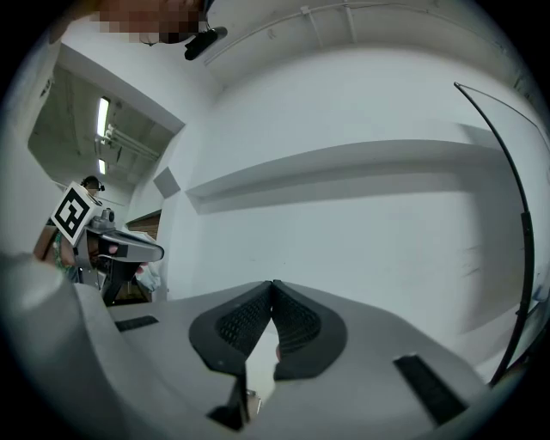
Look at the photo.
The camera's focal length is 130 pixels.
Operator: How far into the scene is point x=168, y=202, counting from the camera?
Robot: 36.8 inches
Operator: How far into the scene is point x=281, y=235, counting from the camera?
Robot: 24.4 inches
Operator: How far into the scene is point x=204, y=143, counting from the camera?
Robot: 36.7 inches
